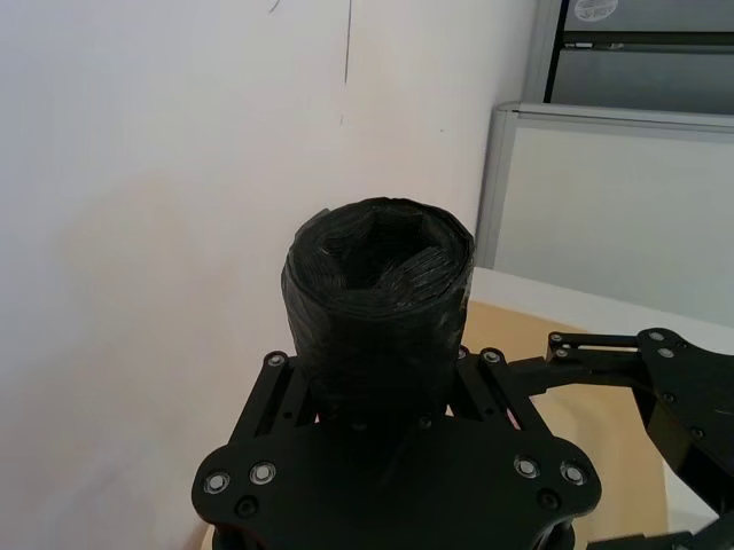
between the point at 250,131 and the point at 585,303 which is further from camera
The point at 585,303.
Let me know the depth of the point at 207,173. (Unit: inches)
8.8 in, roughly.
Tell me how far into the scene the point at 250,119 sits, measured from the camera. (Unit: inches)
It's 9.5 in away.
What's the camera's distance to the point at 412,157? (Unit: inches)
The camera is 18.2 in from the point at 412,157.
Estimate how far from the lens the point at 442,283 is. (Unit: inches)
The point at 442,283 sits about 4.4 in away.
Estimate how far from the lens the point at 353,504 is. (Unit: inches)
Maybe 4.1 in.
